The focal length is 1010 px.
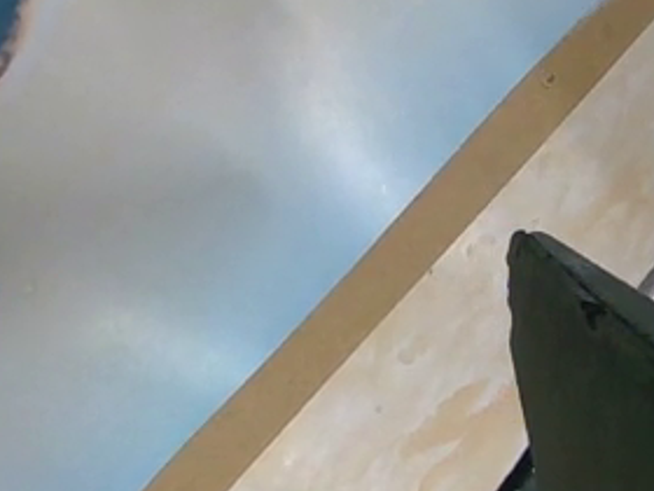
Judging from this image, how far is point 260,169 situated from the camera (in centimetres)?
18.5

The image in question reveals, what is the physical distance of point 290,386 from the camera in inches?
8.52

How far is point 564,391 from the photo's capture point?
0.125 meters

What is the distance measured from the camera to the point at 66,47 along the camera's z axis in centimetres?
14.8

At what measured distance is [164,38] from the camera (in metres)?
0.159

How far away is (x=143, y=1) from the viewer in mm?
153

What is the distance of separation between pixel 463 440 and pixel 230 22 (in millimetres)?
145

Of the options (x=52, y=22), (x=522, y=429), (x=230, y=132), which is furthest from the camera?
(x=522, y=429)

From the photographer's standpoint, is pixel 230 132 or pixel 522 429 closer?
pixel 230 132

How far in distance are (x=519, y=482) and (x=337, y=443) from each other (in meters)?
0.087

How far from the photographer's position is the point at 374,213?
0.211 metres

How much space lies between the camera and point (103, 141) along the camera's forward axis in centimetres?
16.0

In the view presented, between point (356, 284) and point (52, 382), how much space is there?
6.9 cm

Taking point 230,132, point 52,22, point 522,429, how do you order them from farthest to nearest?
point 522,429 → point 230,132 → point 52,22

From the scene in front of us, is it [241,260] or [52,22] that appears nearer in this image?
[52,22]

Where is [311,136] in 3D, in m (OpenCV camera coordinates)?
(-0.003, -0.021, 0.190)

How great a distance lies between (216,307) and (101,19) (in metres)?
0.064

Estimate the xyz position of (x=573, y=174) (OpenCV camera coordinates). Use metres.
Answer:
(0.060, -0.018, 0.253)

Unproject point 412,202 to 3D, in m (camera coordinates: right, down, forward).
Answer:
(0.018, -0.010, 0.217)

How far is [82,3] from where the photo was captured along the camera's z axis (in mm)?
147

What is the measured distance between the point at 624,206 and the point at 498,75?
76 mm
